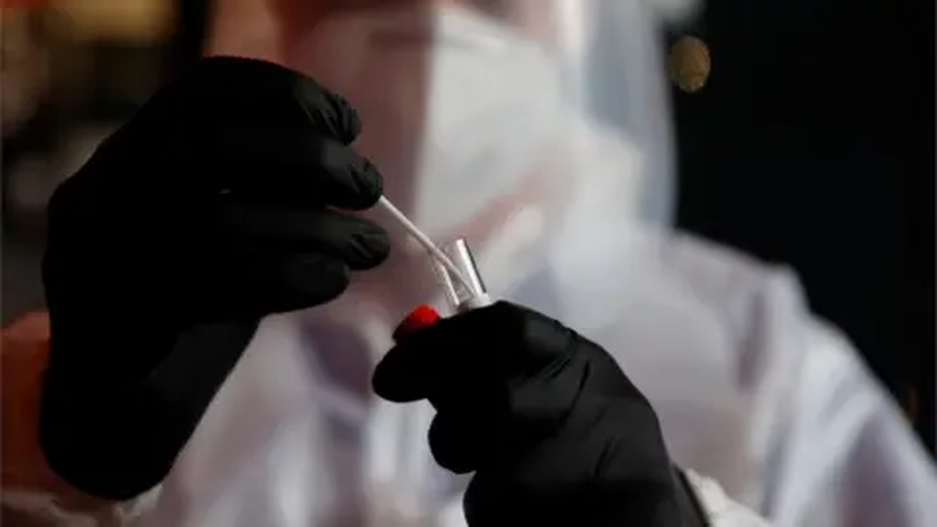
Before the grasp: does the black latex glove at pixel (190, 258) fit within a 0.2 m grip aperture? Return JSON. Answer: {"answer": true}
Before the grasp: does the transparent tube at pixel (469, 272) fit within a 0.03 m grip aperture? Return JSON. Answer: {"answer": true}
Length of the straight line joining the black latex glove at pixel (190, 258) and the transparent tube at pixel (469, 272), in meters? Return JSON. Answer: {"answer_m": 0.102}
